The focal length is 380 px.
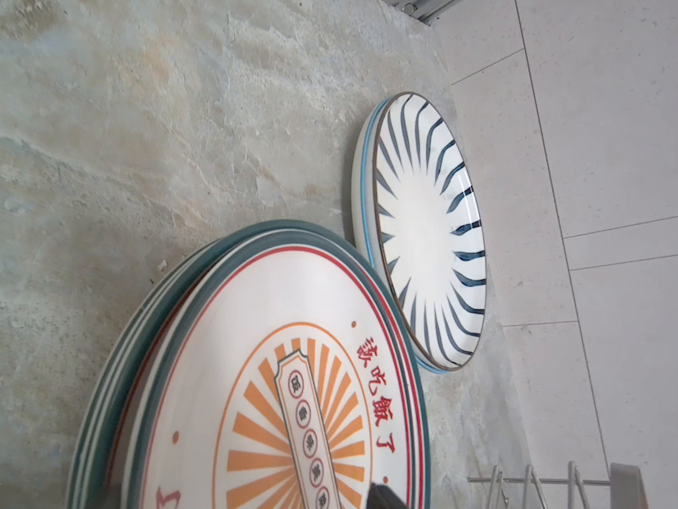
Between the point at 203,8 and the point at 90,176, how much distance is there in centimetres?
11.4

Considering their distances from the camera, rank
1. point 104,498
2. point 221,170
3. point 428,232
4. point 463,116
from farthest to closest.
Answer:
point 463,116, point 428,232, point 221,170, point 104,498

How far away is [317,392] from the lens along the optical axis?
17.5 centimetres

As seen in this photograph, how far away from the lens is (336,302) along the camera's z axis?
0.190 metres

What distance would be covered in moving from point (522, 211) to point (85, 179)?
530mm

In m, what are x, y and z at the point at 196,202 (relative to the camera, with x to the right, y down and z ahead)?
(-0.067, -0.023, 0.166)

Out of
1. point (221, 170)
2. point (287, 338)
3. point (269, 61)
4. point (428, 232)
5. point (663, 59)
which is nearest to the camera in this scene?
point (287, 338)

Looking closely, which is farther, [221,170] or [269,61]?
[269,61]

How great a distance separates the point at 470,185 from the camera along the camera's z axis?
1.334 ft

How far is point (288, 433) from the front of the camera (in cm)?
15.5

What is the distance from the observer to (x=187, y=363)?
110 millimetres

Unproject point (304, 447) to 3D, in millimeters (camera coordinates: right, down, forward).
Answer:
(-16, 80, 162)

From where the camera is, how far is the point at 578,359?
55.1cm

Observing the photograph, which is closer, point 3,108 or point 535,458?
point 3,108

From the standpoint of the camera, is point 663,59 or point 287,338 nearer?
point 287,338

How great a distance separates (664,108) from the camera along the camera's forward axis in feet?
1.581

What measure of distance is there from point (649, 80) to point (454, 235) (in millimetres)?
262

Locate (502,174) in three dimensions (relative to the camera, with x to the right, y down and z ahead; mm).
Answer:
(196, -90, 554)

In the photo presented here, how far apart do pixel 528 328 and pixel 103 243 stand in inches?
22.18

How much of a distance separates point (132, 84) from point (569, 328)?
22.19 inches

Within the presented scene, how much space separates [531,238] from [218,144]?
471mm

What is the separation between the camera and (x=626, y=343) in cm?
52.7

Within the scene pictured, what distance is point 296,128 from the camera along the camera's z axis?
24.2cm
